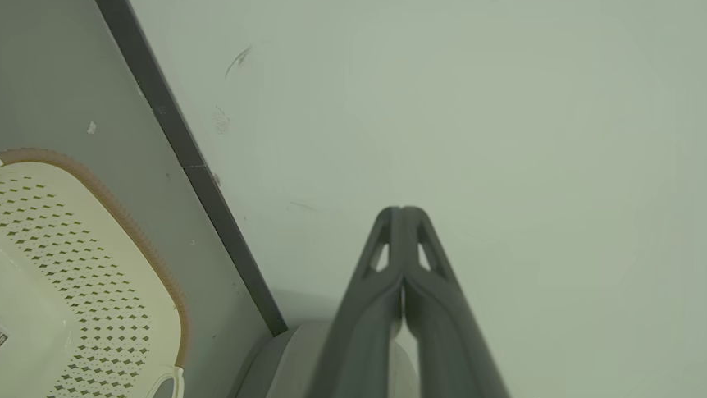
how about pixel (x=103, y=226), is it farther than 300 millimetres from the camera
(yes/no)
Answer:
yes
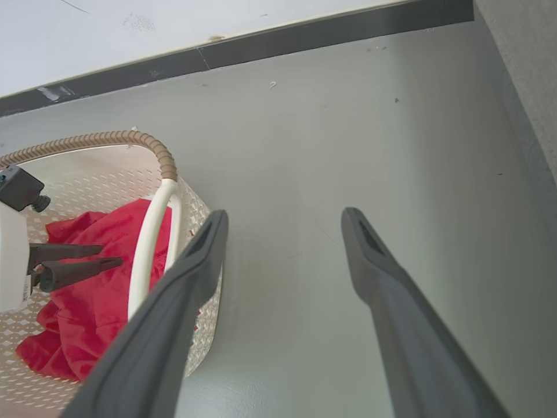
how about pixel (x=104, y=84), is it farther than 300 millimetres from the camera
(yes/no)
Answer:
yes
